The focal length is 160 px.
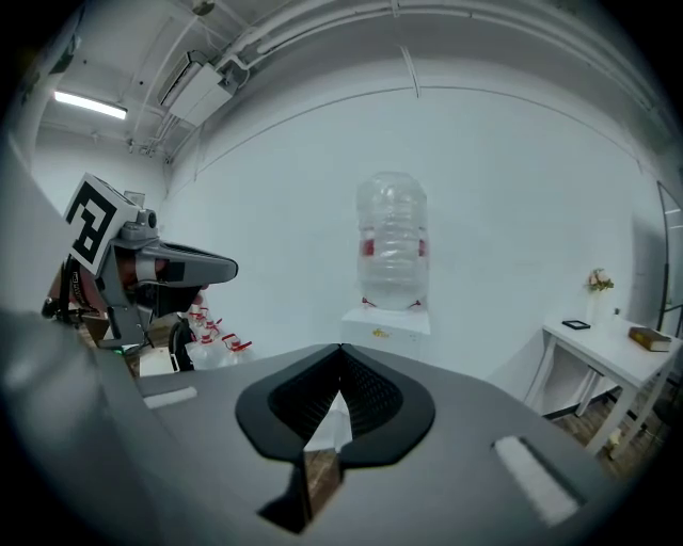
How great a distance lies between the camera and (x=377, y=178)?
0.50 metres

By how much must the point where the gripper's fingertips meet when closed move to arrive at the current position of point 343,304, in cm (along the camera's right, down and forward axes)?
(0.7, 14.1, 72.0)

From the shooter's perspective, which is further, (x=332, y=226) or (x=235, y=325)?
(x=235, y=325)

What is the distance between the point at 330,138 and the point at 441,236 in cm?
84.4

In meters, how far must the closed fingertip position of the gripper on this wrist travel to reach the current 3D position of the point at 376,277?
0.44

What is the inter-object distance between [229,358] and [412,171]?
1427 mm

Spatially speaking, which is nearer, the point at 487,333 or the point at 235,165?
the point at 487,333

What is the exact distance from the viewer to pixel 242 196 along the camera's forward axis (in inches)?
43.43

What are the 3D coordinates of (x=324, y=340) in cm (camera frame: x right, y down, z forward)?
(-10.4, 42.1, 87.3)

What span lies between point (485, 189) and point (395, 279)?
0.64 m

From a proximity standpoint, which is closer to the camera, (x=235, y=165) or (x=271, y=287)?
(x=271, y=287)

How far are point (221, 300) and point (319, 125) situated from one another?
1.60 meters

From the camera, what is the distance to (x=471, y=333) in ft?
1.98

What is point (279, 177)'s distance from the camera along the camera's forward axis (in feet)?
3.16

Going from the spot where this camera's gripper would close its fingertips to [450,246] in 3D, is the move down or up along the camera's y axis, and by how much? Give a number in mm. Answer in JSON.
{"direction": "up", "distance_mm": 144}

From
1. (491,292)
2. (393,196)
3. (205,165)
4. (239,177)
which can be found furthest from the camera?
(205,165)

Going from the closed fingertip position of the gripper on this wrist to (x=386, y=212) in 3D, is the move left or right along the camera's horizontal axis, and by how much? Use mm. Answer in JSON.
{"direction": "right", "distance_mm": 147}

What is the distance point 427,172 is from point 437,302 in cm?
61.4

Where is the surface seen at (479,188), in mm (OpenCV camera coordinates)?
(631, -367, 570)

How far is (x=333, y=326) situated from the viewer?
33.45 inches

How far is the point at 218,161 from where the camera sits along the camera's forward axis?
129.6cm

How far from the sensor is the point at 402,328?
44.5 centimetres

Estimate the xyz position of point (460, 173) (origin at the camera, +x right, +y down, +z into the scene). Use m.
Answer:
(0.552, -0.443, 0.597)

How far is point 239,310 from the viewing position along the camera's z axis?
1.14 meters

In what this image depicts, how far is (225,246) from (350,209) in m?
1.12

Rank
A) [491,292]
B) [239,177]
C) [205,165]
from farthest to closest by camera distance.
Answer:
[205,165] > [239,177] > [491,292]

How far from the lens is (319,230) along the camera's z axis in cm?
85.9
